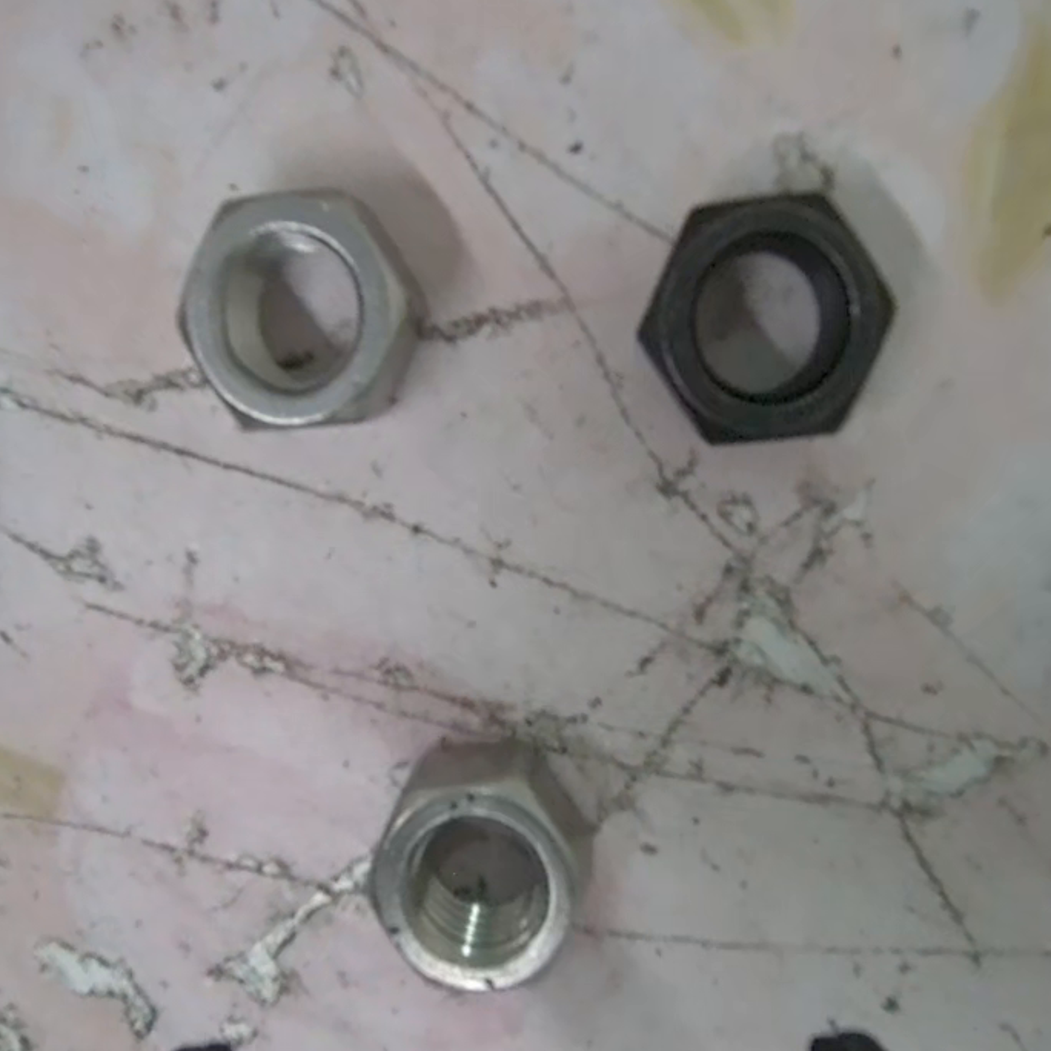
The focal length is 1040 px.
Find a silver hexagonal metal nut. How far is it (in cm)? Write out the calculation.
Position in the image: (480, 864)
Endpoints: (386, 831), (578, 895)
Size in pixels = sqrt((578 - 386)**2 + (895 - 831)**2) = 202 px
Physical size ~ 2.3 cm
Distance = focal length * physical size / size in pixels = 1040 * 2.3 / 202 = 11.8 cm
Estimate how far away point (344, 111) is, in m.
0.12
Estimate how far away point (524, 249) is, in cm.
12.1
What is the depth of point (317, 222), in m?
0.11
